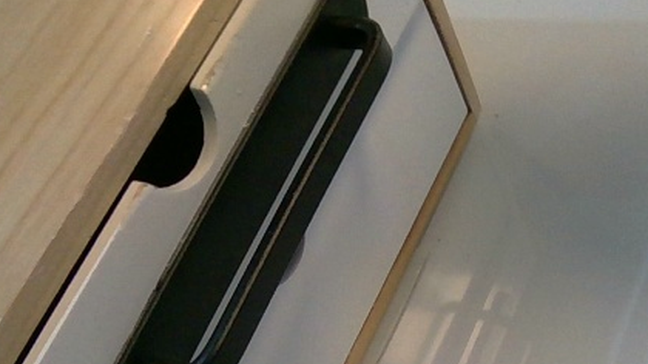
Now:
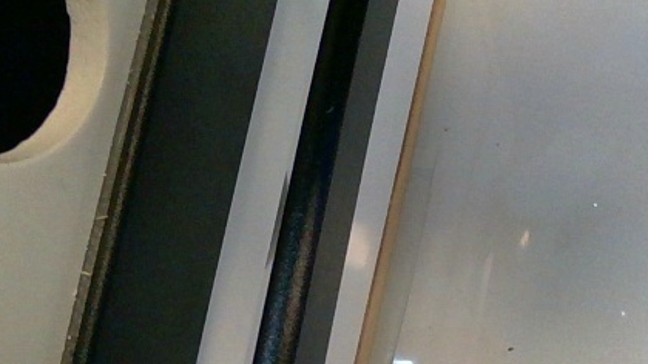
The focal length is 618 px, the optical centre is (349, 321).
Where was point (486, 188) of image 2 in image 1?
[455, 281]
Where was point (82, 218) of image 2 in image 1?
[186, 219]
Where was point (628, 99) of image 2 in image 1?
[558, 238]
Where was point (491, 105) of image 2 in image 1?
[471, 228]
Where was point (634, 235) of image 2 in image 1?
[541, 326]
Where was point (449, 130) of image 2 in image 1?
[441, 240]
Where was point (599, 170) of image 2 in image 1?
[529, 280]
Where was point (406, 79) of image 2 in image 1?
[414, 202]
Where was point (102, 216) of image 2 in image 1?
[194, 220]
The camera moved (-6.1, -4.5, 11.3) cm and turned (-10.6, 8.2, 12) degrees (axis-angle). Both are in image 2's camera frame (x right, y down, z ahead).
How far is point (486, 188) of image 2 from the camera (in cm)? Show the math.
Match in image 1: (455, 281)
Lens distortion: small
With the camera's turn undone = (455, 281) rotated by (10.6, -8.2, -12) degrees = (345, 153)
Parallax in x = 345 − 486 = -141 px
Pixels from centre = 345 − 349 = -4 px
Depth = (focal length × move right − pixels from centre × move ahead) ÷ parallax = (618 × (-6.1) − (-4) × 11.3) ÷ (-141) = (-3769.8 − (-45.2)) ÷ (-141) = -3724.6 ÷ (-141) = 26.4 cm
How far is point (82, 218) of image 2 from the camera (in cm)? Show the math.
Match in image 1: (186, 219)
Lens distortion: small
With the camera's turn undone = (186, 219) rotated by (10.6, -8.2, -12) degrees = (45, 139)
Parallax in y = 139 − 218 = -79 px
Pixels from centre = 139 − 321 = -182 px
Depth = (focal length × move down − pixels from centre × move ahead) ÷ parallax = (618 × (-4.5) − (-182) × 11.3) ÷ (-79) = (-2781 − (-2056.6)) ÷ (-79) = -724.4 ÷ (-79) = 9.2 cm
